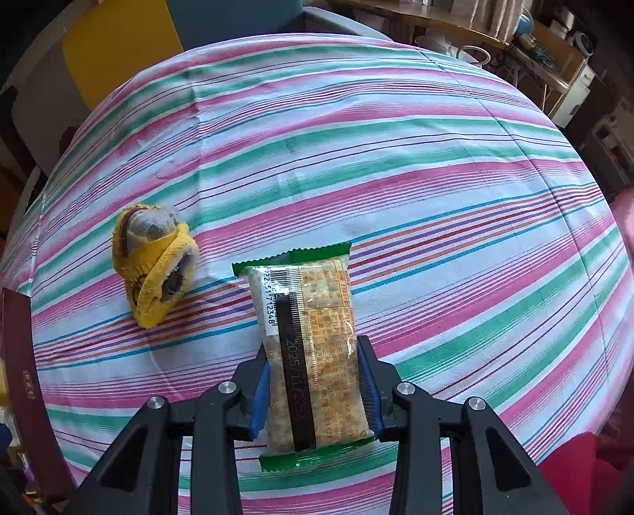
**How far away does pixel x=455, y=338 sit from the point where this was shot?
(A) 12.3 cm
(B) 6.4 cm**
A

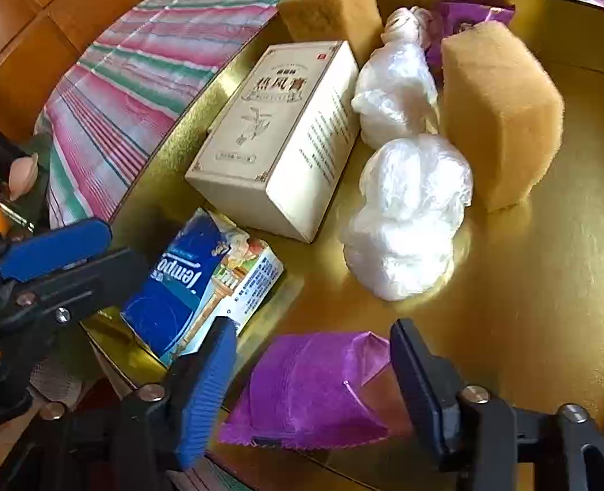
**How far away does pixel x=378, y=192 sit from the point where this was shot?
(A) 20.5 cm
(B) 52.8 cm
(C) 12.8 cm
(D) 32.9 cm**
C

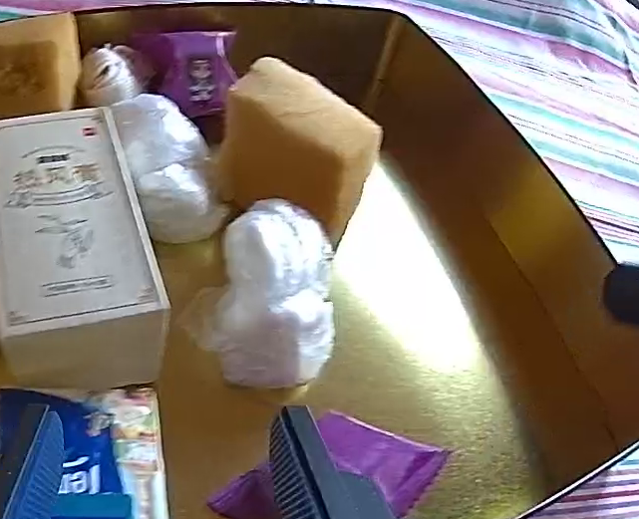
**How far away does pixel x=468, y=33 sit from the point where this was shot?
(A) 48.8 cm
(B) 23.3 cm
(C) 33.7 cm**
A

